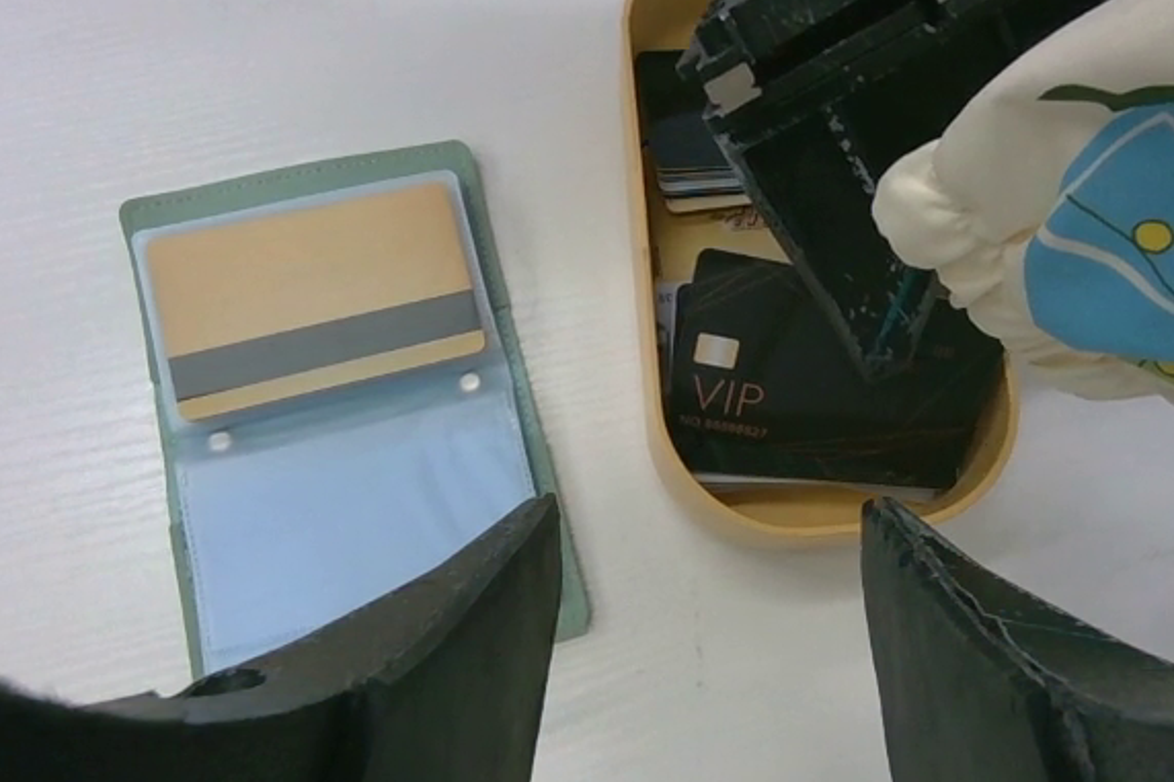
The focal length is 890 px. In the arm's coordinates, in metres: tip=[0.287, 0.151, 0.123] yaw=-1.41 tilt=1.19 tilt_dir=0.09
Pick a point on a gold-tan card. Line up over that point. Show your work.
Gold-tan card: pixel (315, 298)
Where the gripper would land: (650, 585)
Offset right in the image ≈ -0.099 m
Offset up in the image ≈ 0.079 m
Image right, in the arm's axes = (cos(yaw), sin(yaw)) = (cos(-1.41), sin(-1.41)) = (0.160, -0.987)
Image up, in the arm's axes = (-sin(yaw), cos(yaw)) = (0.987, 0.160)
Move = offset right * image right + offset up * image up = -0.099 * (0.160, -0.987) + 0.079 * (0.987, 0.160) = (0.062, 0.110) m
New position = tip + move = (0.287, 0.151) + (0.062, 0.110) = (0.349, 0.261) m
Distance to move = sqrt(0.062^2 + 0.110^2) = 0.126 m
Lined up before moving (within 0.02 m)? 0.126 >= 0.02, so no
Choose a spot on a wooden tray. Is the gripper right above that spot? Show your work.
Wooden tray: pixel (778, 514)
Where the gripper would land: (650, 585)
Offset right in the image ≈ 0.038 m
Offset up in the image ≈ 0.020 m
Image right, in the arm's axes = (cos(yaw), sin(yaw)) = (cos(-1.41), sin(-1.41)) = (0.160, -0.987)
Image up, in the arm's axes = (-sin(yaw), cos(yaw)) = (0.987, 0.160)
Move = offset right * image right + offset up * image up = 0.038 * (0.160, -0.987) + 0.020 * (0.987, 0.160) = (0.026, -0.034) m
New position = tip + move = (0.287, 0.151) + (0.026, -0.034) = (0.313, 0.117) m
Distance to move = sqrt(0.026^2 + (-0.034)^2) = 0.043 m
Lined up (within 0.02 m)? 0.043 >= 0.02, so no
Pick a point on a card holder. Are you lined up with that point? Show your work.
Card holder: pixel (349, 429)
Where the gripper would land: (650, 585)
Offset right in the image ≈ -0.087 m
Offset up in the image ≈ 0.043 m
Image right, in the arm's axes = (cos(yaw), sin(yaw)) = (cos(-1.41), sin(-1.41)) = (0.160, -0.987)
Image up, in the arm's axes = (-sin(yaw), cos(yaw)) = (0.987, 0.160)
Move = offset right * image right + offset up * image up = -0.087 * (0.160, -0.987) + 0.043 * (0.987, 0.160) = (0.029, 0.093) m
New position = tip + move = (0.287, 0.151) + (0.029, 0.093) = (0.316, 0.244) m
Distance to move = sqrt(0.029^2 + 0.093^2) = 0.097 m
Lined up (within 0.02 m)? 0.097 >= 0.02, so no
